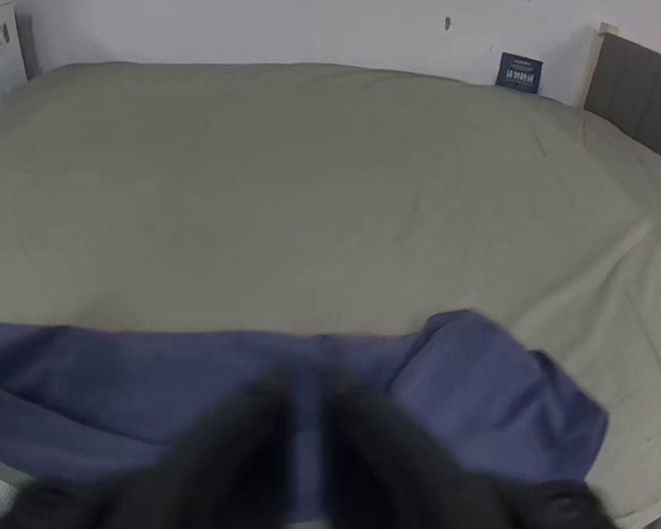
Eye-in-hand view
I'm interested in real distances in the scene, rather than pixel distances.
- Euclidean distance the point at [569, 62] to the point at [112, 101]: 151cm
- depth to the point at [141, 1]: 84cm
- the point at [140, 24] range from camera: 90cm
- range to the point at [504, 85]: 106cm
